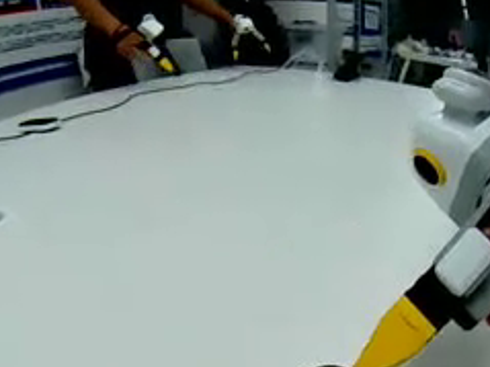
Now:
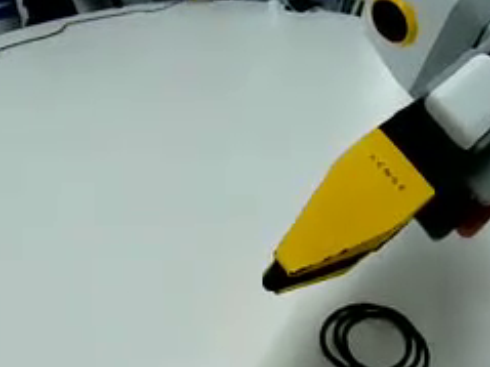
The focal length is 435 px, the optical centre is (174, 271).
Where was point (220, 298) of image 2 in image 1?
[232, 363]
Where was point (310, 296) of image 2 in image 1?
[301, 364]
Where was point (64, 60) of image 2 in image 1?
[124, 138]
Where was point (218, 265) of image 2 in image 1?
[235, 338]
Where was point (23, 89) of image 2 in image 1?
[87, 166]
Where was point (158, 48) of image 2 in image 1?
[209, 128]
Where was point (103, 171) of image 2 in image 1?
[153, 254]
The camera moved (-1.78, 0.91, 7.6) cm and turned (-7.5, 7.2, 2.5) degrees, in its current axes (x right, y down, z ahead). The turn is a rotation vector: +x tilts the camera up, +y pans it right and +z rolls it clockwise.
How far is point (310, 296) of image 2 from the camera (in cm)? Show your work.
Same point in image 1: (301, 364)
Lens distortion: too large to triangulate
Depth by eye ≈ 20.9 cm
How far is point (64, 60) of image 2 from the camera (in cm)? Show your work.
Same point in image 1: (124, 138)
Lens distortion: too large to triangulate
Depth by eye ≈ 62.3 cm
